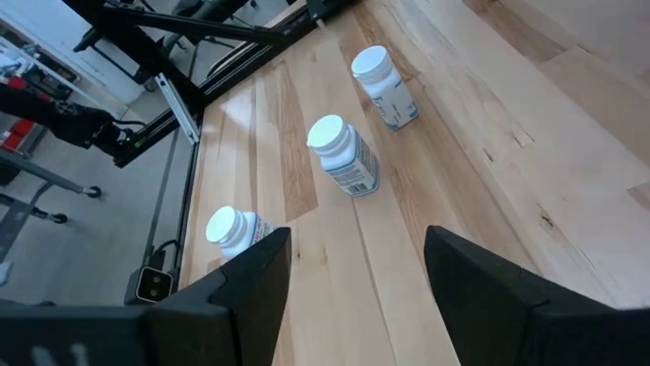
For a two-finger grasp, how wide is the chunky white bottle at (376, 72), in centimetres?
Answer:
3.8
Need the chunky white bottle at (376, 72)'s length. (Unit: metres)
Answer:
0.093
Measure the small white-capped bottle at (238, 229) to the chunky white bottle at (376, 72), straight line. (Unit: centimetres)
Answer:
20.8
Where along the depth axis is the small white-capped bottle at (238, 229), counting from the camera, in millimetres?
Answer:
326
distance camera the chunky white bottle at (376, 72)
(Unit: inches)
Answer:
13.0
